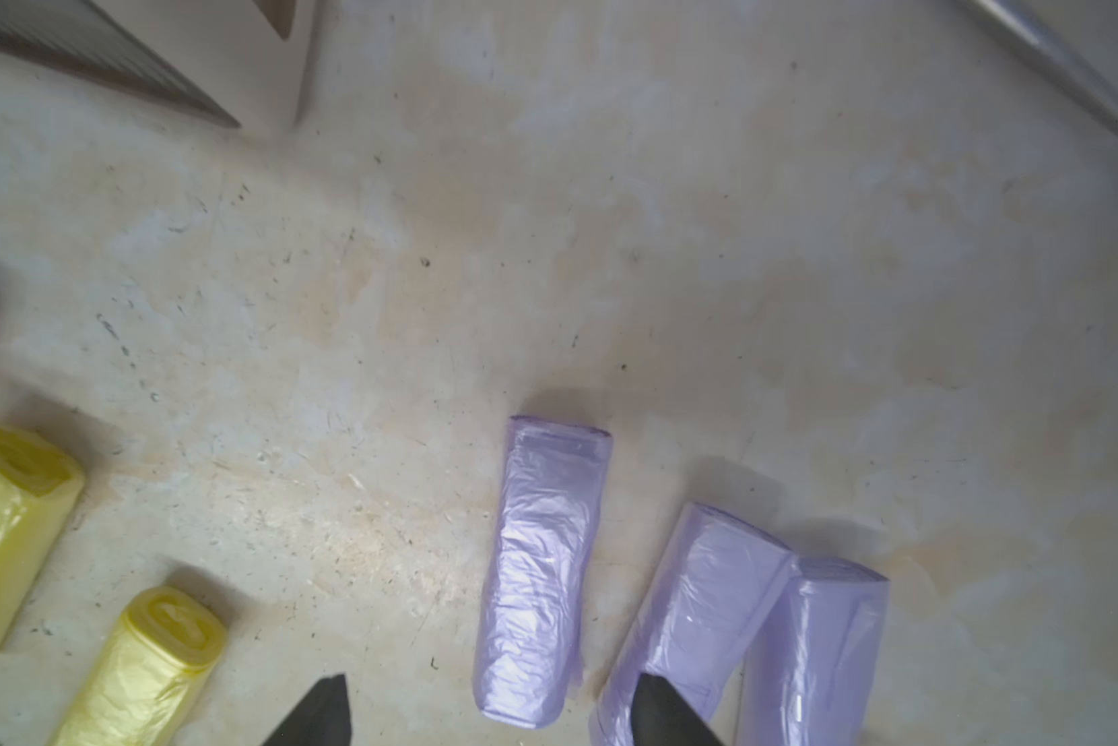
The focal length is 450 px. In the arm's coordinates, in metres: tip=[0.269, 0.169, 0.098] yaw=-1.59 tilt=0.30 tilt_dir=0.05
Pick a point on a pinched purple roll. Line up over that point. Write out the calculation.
Pinched purple roll: pixel (560, 456)
Where the gripper would land: (501, 552)
Offset right in the picture ≈ 0.018 m
Offset up in the picture ≈ 0.031 m
Picture right, in the arm's axes = (cos(yaw), sin(yaw)) = (cos(-1.59), sin(-1.59)) = (-0.019, -1.000)
Picture up, in the arm's axes = (-sin(yaw), cos(yaw)) = (1.000, -0.019)
Move = offset right × picture right + offset up × picture up = 0.018 × (-0.019, -1.000) + 0.031 × (1.000, -0.019) = (0.031, -0.019) m
New position = tip + move = (0.269, 0.169) + (0.031, -0.019) = (0.300, 0.150) m
Length of the move = √(0.031² + (-0.019)²) = 0.036 m
Lined up to begin with (within 0.02 m)? 0.036 ≥ 0.02, so no
